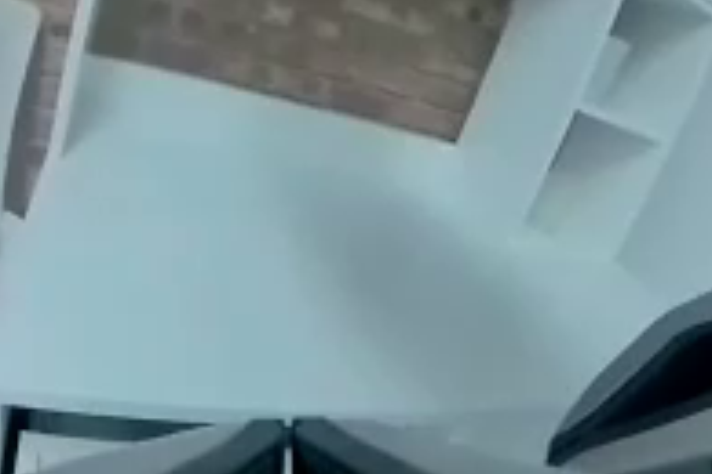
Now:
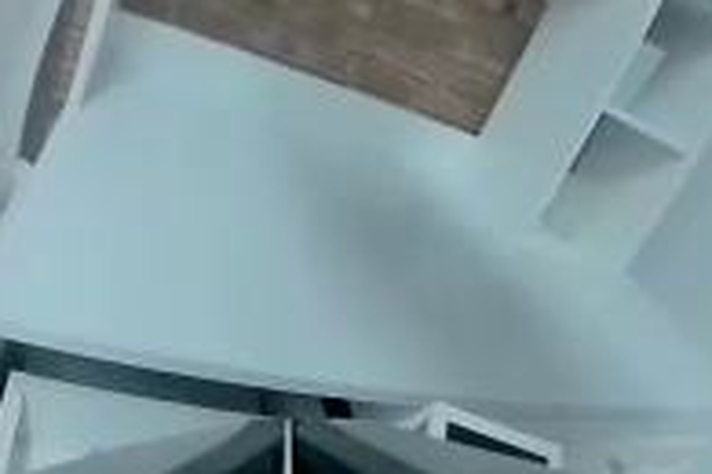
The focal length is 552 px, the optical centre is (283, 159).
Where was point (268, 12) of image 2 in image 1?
[238, 42]
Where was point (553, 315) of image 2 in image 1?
[547, 315]
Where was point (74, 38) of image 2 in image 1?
[49, 85]
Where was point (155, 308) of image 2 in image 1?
[159, 356]
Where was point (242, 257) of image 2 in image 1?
[238, 294]
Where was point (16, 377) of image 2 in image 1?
[27, 437]
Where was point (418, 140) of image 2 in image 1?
[397, 154]
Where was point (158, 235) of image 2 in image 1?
[153, 281]
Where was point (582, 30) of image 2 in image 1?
[548, 31]
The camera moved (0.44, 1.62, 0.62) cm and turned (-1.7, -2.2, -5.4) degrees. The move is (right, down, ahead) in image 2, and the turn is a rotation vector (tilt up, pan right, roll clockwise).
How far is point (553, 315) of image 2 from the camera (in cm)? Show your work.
Same point in image 1: (547, 315)
Lens distortion: too large to triangulate
Depth by eye ≈ 63.8 cm
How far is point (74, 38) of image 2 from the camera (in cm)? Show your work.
Same point in image 1: (49, 85)
Lens distortion: too large to triangulate
Depth by eye ≈ 86.9 cm
